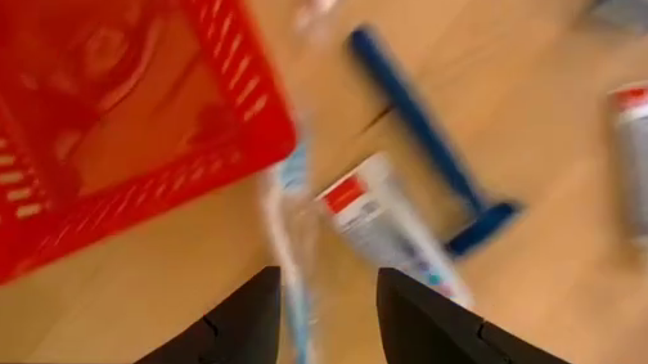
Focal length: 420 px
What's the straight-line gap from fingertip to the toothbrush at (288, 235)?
about 85 millimetres

